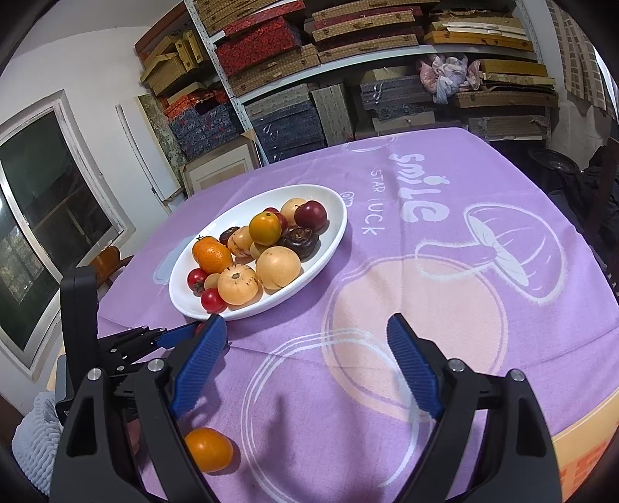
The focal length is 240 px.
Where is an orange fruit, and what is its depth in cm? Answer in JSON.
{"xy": [211, 255], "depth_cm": 27.8}
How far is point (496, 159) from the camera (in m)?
0.31
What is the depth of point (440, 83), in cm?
76.2
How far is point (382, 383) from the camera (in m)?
0.14
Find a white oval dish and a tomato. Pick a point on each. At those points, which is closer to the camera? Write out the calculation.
White oval dish: pixel (239, 215), depth ~ 39.7 cm
Tomato: pixel (265, 228), depth ~ 26.1 cm
Comparison: 26.1 < 39.7
Closer: tomato
